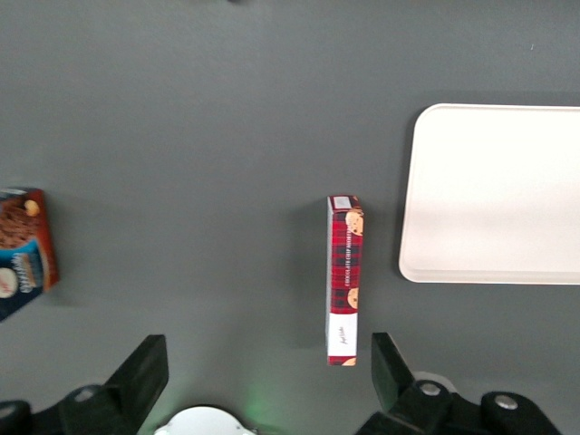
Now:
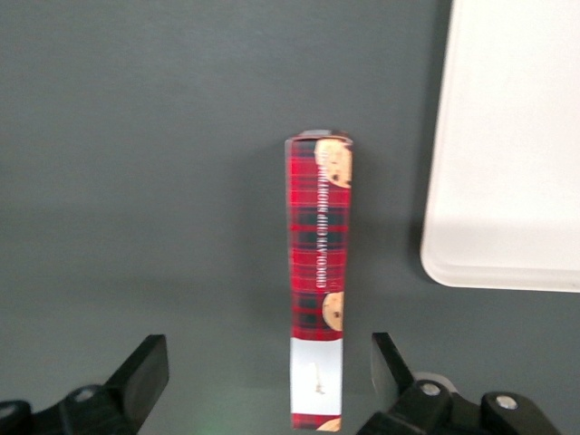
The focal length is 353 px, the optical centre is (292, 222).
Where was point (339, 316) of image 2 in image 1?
[356, 300]
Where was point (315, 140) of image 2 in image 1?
[345, 213]
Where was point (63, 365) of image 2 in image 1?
[173, 338]
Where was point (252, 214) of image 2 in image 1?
[299, 242]
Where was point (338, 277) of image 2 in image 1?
[356, 280]
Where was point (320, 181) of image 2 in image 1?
[347, 233]
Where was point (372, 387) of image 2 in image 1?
[370, 345]
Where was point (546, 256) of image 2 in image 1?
[471, 263]
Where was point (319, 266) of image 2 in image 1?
[346, 275]
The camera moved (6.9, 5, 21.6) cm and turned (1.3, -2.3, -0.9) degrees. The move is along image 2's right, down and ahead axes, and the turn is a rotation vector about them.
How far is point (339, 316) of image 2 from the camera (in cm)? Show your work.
In image 1: (356, 300)
Lens distortion: small
With the camera's turn undone = (356, 300) rotated by (-1.3, 2.3, 0.9) degrees = (370, 310)
Disparity in x = 370 - 339 = 31 px
Pixels from centre = 370 - 292 = 78 px
Depth = (focal length * move right - pixels from centre * move ahead) / disparity = (353 * 6.9 - 78 * 21.6) / 31 = (2435.7 - 1684.8) / 31 = 750.9 / 31 = 24.2 cm
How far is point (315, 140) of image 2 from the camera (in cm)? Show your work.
In image 1: (345, 213)
Lens distortion: small
With the camera's turn undone = (345, 213) rotated by (-1.3, 2.3, 0.9) degrees = (360, 222)
Disparity in y = 222 - 140 = 82 px
Pixels from centre = 222 - 222 = 0 px
Depth = (focal length * move down - pixels from centre * move ahead) / disparity = (353 * 5 - 0 * 21.6) / 82 = (1765 - 0) / 82 = 1765 / 82 = 21.5 cm
